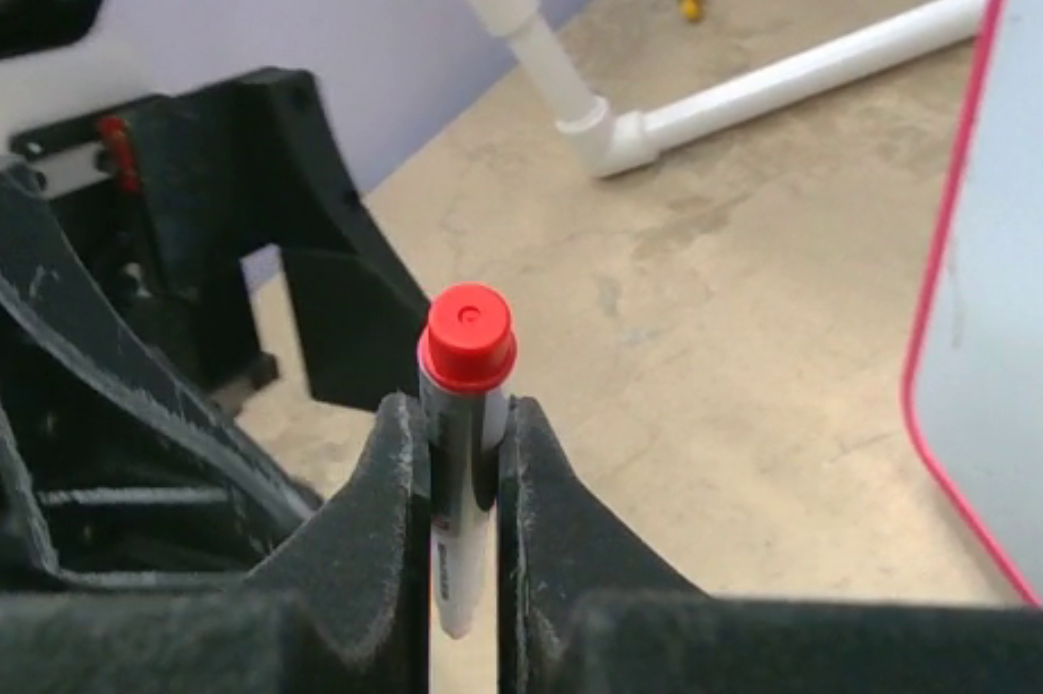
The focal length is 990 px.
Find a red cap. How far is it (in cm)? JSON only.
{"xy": [470, 350], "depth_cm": 10.8}
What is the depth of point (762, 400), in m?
0.46
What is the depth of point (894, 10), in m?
0.59
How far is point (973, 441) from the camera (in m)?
0.34
